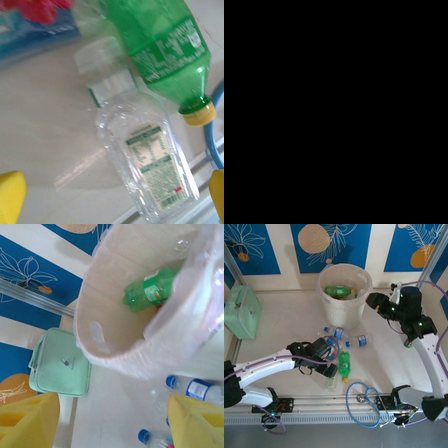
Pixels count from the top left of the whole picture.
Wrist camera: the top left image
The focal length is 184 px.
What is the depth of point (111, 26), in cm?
16.6
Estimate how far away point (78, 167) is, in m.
0.195
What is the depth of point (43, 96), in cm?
17.7
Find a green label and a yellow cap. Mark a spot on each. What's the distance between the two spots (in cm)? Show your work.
Green label: at (153, 170), depth ≈ 14.5 cm
Yellow cap: at (200, 115), depth ≈ 16.7 cm
Offset in the image plane ≈ 6.4 cm
Depth offset = 16.7 - 14.5 = 2.2 cm
Total distance = √(offset in the image plane² + depth offset²) = √(6.4² + 2.2²) = 6.8 cm
